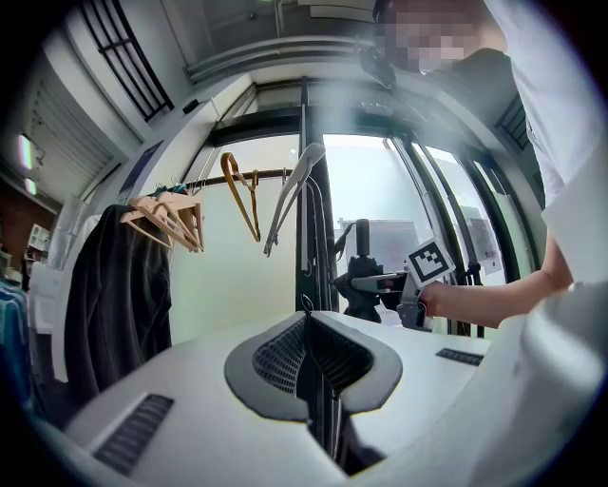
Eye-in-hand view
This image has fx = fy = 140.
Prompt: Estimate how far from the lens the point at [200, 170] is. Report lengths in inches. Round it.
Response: 39 inches.

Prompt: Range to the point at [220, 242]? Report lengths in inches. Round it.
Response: 29 inches.

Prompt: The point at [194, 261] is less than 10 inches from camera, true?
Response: Nope.

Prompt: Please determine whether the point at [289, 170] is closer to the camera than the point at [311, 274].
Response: Yep.

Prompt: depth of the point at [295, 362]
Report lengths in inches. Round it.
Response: 3 inches.

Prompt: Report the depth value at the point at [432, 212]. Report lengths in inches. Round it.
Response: 25 inches.

